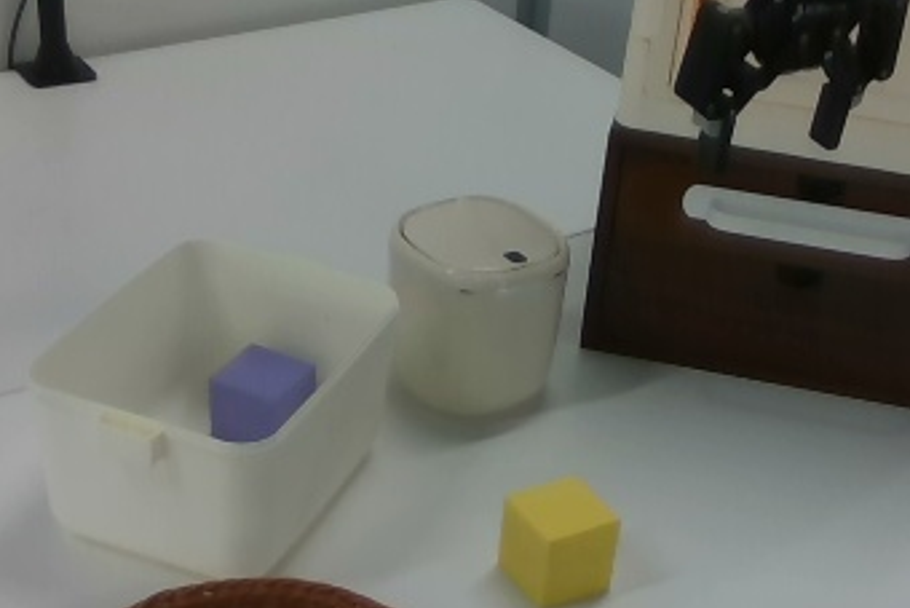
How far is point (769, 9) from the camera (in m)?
0.92
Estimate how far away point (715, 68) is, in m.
0.92
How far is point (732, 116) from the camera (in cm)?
94.8
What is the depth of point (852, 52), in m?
0.96
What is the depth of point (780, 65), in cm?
93.7
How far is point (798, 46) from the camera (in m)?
0.93
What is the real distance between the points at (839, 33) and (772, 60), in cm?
4.5
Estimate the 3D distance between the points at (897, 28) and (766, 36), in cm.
10.4
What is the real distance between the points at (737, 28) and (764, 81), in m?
0.04
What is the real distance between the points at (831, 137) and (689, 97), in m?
0.12
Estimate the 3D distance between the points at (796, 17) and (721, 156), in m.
0.09
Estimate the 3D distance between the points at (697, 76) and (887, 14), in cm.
12.7
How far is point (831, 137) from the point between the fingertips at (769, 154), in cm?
4.4
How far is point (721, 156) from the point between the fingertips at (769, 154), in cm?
5.2
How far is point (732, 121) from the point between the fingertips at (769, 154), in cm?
6.0
